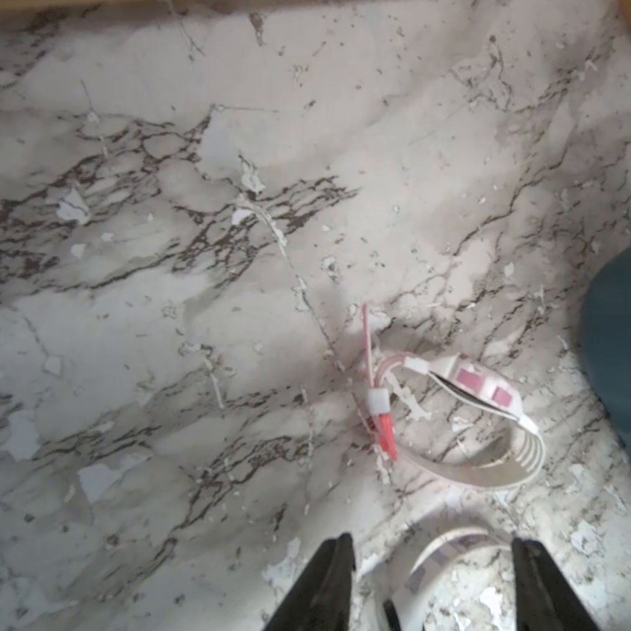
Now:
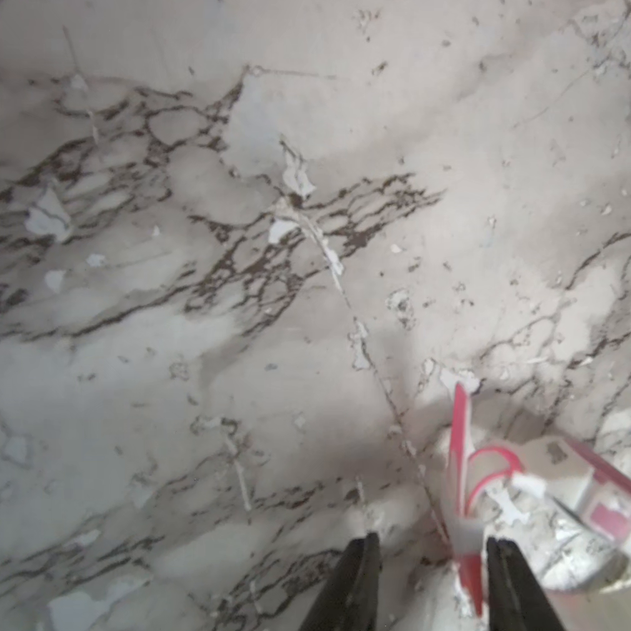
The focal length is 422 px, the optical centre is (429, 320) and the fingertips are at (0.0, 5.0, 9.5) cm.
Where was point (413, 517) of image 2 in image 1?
[344, 414]
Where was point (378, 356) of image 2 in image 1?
[315, 302]
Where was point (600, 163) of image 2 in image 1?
[476, 168]
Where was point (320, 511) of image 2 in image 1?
[275, 410]
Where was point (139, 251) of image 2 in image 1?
[138, 230]
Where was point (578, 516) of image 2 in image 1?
[449, 381]
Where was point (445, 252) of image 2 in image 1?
[362, 230]
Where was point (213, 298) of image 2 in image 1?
[192, 262]
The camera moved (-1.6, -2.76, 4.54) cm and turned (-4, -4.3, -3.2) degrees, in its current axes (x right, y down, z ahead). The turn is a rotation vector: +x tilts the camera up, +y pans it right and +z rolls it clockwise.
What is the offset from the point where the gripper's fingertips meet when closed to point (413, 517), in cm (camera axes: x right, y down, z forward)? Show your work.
In image 1: (344, 414)
Lens distortion: small
Corrected for the turn = (344, 414) rotated by (4, 4.3, 3.2) degrees = (373, 379)
Disparity in y = 379 − 517 = -138 px
Pixels from centre = 379 − 320 = 59 px
Depth = (focal length × move down − pixels from centre × move ahead) ÷ disparity = (422 × (-2.76) − 59 × 4.54) ÷ (-138) = (-1164.72 − 267.86) ÷ (-138) = -1432.58 ÷ (-138) = 10.4 cm
Right of the camera ≈ -0.4 cm
Down from the camera ≈ 4.6 cm
From the fingertips = (right, down, depth) − fingertips = (-0.4, 4.6, 10.4) − (0.0, 5.0, 9.5) = (-0.4, -0.4, 0.9) cm
Would closing now pinch that exact spot? maybe
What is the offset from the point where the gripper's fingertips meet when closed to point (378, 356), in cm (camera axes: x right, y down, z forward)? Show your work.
In image 1: (315, 302)
Lens distortion: small
Corrected for the turn = (315, 302) rotated by (4, 4.3, 3.2) degrees = (350, 268)
Disparity in y = 268 − 356 = -88 px
Pixels from centre = 268 − 320 = -52 px
Depth = (focal length × move down − pixels from centre × move ahead) ÷ disparity = (422 × (-2.76) − (-52) × 4.54) ÷ (-88) = (-1164.72 − (-236.08)) ÷ (-88) = -928.64 ÷ (-88) = 10.6 cm
Right of the camera = (x − centre x) × depth ÷ focal length = (378 − 429) × 10.6 ÷ 422 = -1.3 cm
Down from the camera = (y − centre y) × depth ÷ focal length = (356 − 320) × 10.6 ÷ 422 = 0.9 cm
From the fingertips = (right, down, depth) − fingertips = (-1.3, 0.9, 10.6) − (0.0, 5.0, 9.5) = (-1.3, -4.1, 1.1) cm
Would closing now pinch that exact spot? no
